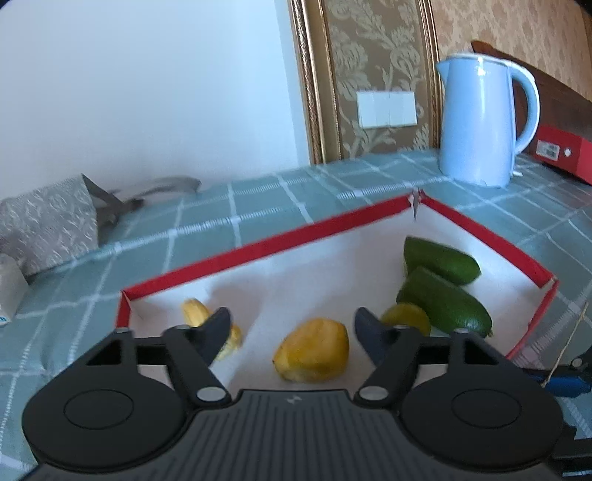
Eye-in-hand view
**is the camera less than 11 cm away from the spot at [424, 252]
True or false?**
False

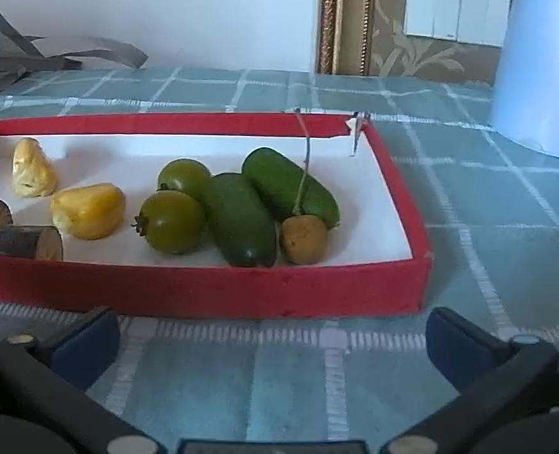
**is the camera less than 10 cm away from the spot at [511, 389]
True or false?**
True

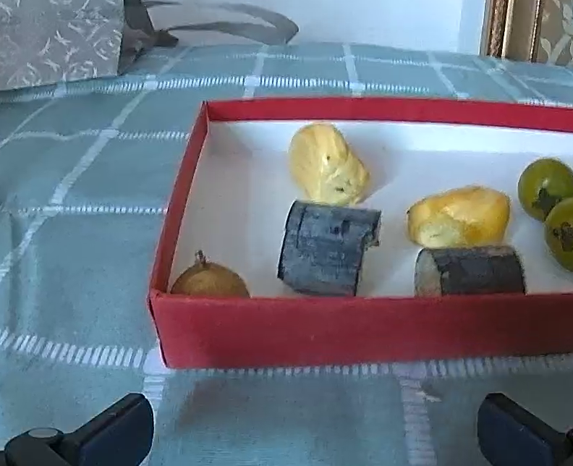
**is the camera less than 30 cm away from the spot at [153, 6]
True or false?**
False

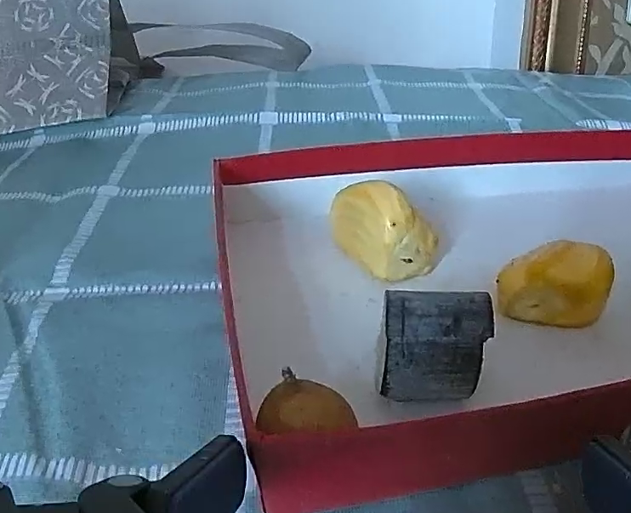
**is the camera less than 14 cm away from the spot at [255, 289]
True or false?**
False

